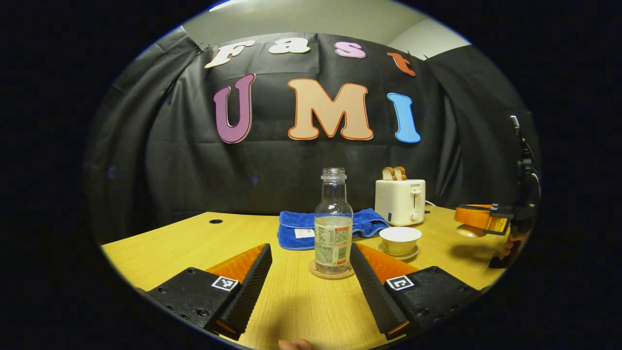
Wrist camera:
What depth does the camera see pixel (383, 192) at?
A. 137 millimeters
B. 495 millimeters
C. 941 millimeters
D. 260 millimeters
B
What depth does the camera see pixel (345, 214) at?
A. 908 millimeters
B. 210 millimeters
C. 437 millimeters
B
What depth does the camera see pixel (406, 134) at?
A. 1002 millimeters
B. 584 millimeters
B
